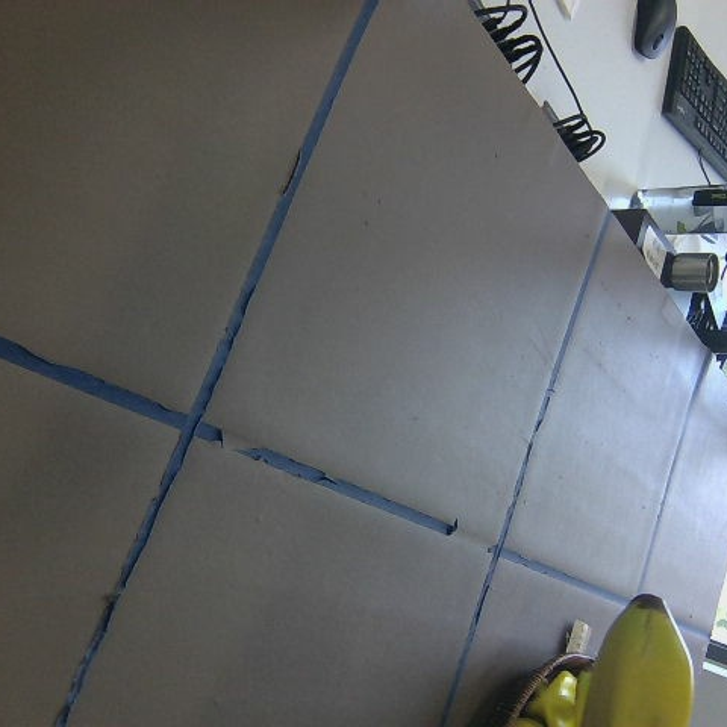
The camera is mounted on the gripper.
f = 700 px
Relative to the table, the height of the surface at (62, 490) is 0.0 centimetres.
